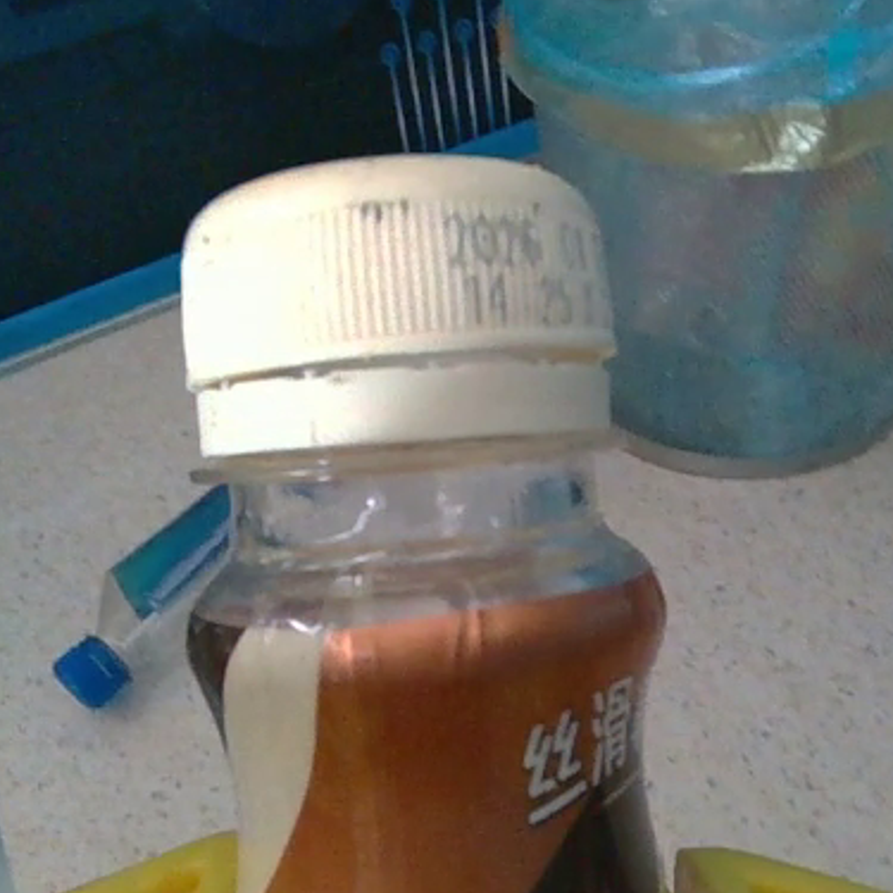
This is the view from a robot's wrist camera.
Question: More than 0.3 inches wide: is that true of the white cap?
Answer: Yep

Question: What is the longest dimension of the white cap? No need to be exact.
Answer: About 1 inch

